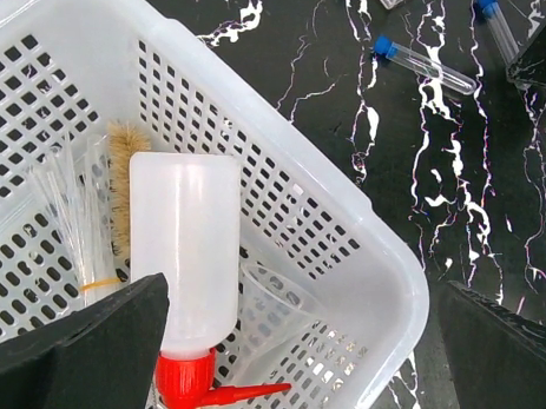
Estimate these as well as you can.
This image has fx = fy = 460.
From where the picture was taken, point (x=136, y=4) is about 24.5 centimeters away.
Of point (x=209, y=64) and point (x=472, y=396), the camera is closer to point (x=472, y=396).
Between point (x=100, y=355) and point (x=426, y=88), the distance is 33.3 centimeters.
